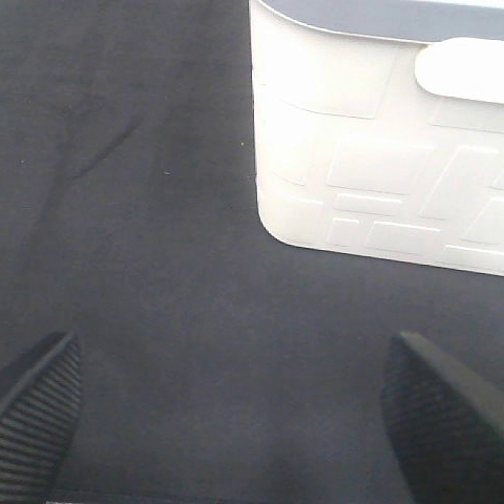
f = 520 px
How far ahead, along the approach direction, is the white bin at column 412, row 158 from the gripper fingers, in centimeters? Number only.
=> 15.8
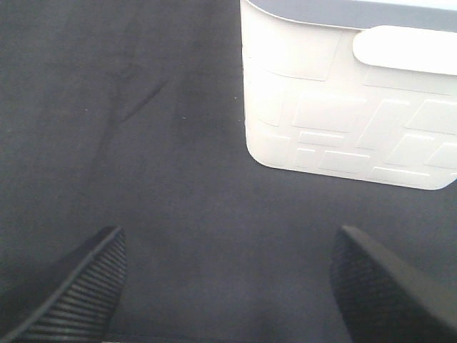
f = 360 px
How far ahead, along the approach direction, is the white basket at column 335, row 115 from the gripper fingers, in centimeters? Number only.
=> 16.6
